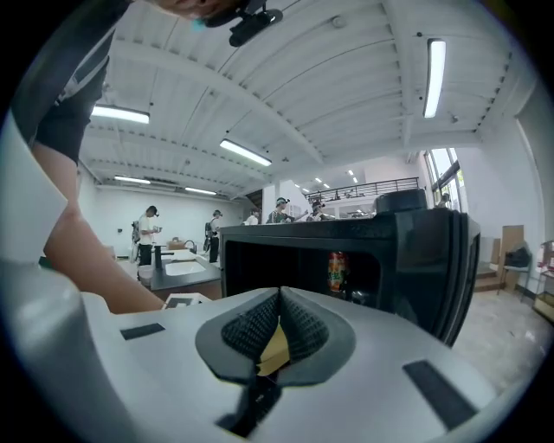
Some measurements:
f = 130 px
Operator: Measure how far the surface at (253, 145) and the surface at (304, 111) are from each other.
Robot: About 1.65 metres.
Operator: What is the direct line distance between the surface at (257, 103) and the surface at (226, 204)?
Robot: About 5.12 metres.
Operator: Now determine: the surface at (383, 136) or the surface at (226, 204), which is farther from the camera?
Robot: The surface at (226, 204).
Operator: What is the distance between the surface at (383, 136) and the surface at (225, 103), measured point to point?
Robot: About 3.63 metres.
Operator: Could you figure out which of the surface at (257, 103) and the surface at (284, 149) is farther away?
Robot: The surface at (284, 149).
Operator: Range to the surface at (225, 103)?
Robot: About 1.84 metres.
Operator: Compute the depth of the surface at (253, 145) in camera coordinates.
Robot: About 3.23 metres.
